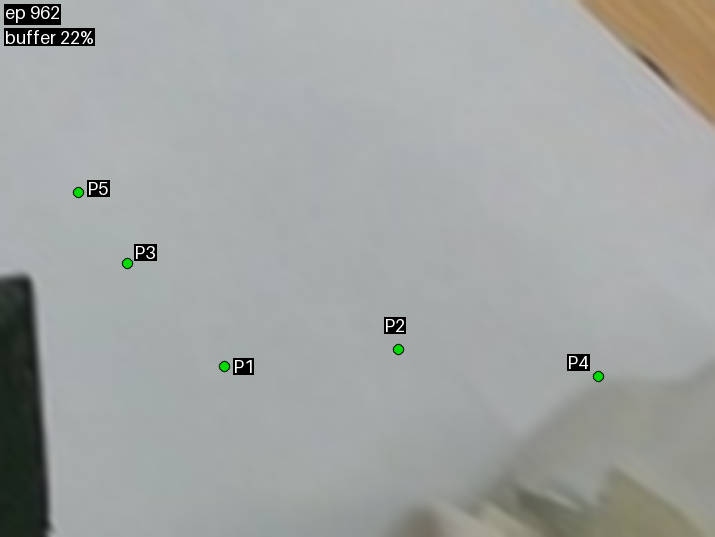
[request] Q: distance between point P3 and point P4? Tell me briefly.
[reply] ~14.2 cm
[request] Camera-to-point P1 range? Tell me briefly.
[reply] It's roughly 31.4 cm from the lens.
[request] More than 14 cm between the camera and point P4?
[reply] yes
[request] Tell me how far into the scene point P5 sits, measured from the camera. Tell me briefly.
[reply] Looks like 32.8 cm.
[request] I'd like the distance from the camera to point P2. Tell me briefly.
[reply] The camera is 33.3 cm from point P2.
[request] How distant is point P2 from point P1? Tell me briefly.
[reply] Close to 5.1 cm.
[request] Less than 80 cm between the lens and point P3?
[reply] yes
